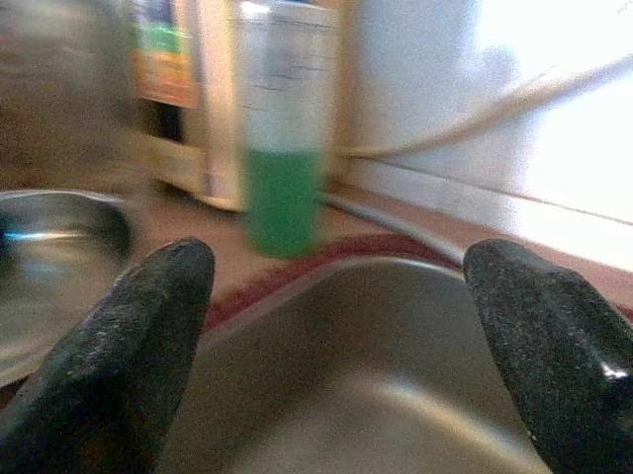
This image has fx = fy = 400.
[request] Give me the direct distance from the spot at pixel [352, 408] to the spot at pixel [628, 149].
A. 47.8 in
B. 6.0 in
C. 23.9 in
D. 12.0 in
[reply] D. 12.0 in
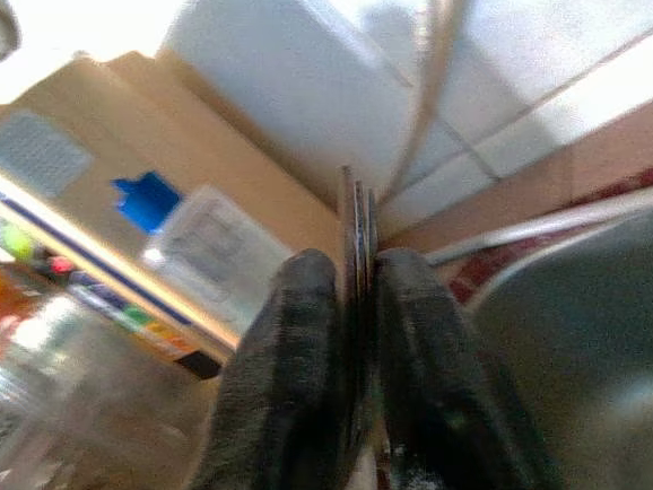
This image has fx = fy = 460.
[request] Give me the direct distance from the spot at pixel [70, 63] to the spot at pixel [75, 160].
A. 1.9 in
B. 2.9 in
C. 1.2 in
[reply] B. 2.9 in
